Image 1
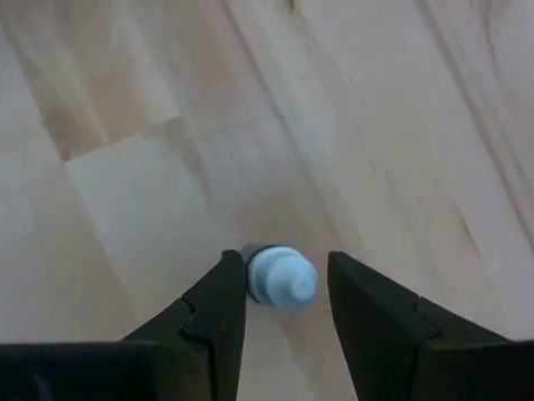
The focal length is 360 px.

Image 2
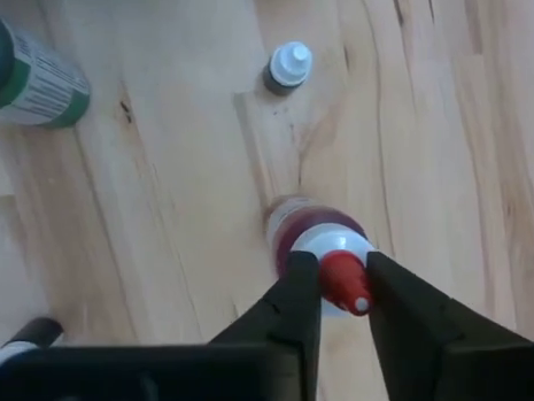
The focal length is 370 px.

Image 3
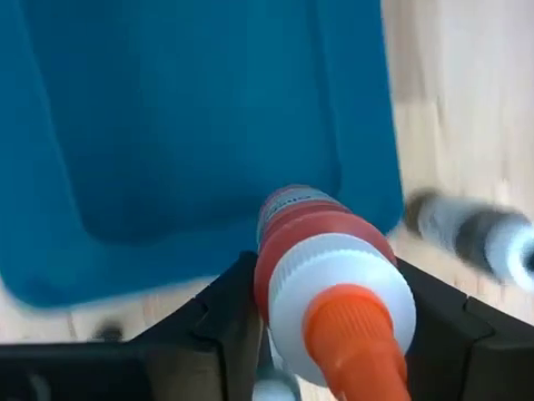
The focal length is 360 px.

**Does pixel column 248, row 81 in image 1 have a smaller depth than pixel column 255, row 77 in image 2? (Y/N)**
Y

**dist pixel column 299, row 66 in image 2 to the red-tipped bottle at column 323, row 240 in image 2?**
0.083 meters

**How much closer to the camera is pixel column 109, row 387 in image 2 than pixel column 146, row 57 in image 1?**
0.093 meters

